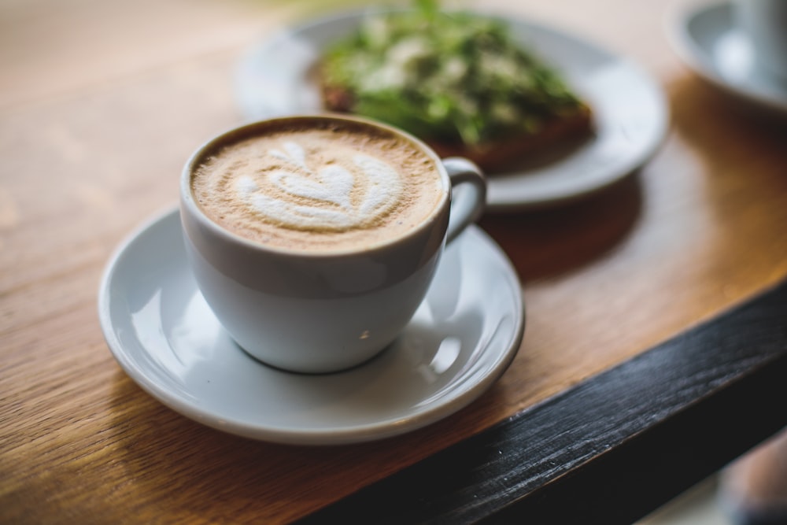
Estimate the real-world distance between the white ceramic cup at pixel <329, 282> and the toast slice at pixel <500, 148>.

Roughly 224 mm.

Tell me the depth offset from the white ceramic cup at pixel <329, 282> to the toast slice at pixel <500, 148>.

The toast slice at pixel <500, 148> is 200 mm farther back.

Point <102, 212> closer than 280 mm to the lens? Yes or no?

no

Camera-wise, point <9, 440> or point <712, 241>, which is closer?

Point <9, 440> is closer to the camera.

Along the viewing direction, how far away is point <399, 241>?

356 mm, roughly.

